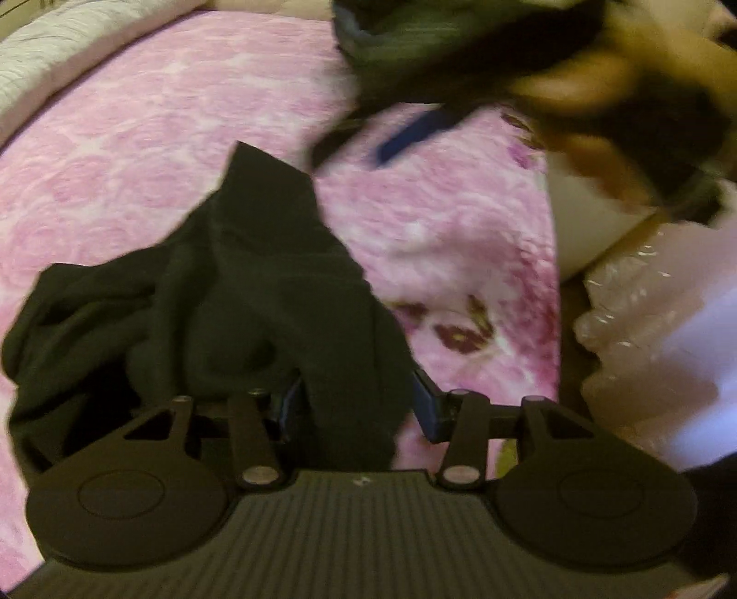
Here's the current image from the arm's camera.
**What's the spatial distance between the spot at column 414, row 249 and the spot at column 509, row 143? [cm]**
about 35.7cm

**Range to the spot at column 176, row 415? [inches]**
about 3.1in

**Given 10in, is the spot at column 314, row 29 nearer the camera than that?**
no

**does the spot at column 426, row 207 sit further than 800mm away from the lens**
no

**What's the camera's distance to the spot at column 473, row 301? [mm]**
about 354mm

